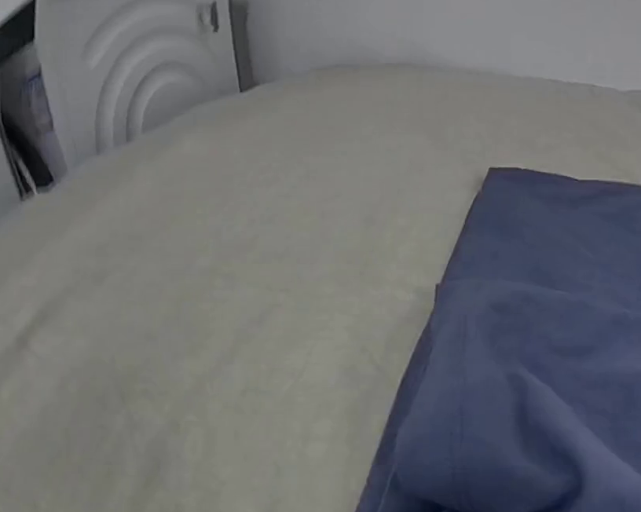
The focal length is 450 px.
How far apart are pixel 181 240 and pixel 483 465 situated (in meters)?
0.25

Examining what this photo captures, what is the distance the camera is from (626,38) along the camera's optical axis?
783mm

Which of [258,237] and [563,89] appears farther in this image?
[563,89]

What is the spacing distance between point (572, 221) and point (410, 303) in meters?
0.11

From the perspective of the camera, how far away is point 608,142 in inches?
14.13

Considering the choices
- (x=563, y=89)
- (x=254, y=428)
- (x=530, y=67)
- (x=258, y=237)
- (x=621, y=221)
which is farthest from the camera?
(x=530, y=67)

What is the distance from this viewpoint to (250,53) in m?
1.26

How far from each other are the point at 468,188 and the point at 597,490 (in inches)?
8.82

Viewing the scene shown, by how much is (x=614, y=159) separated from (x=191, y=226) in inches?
13.32

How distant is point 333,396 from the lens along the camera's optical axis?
0.16m

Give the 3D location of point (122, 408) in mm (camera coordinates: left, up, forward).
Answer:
(92, -60, 185)

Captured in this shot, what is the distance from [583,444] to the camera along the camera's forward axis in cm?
11.2

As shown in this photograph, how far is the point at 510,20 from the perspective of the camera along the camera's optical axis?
90.6cm

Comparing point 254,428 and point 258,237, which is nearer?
point 254,428

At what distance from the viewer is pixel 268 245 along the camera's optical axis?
0.27m

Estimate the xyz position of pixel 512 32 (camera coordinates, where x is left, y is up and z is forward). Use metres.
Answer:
(-0.390, 0.546, 0.917)

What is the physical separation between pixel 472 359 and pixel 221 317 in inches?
4.85

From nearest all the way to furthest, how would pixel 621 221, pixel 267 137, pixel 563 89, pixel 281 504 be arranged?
pixel 281 504 → pixel 621 221 → pixel 267 137 → pixel 563 89

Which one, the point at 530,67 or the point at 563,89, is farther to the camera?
the point at 530,67

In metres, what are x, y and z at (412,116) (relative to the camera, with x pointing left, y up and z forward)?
(-0.091, 0.157, 0.484)

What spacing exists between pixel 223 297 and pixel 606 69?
1.01m

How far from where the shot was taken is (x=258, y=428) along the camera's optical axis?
0.15m

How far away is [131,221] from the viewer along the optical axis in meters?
0.38
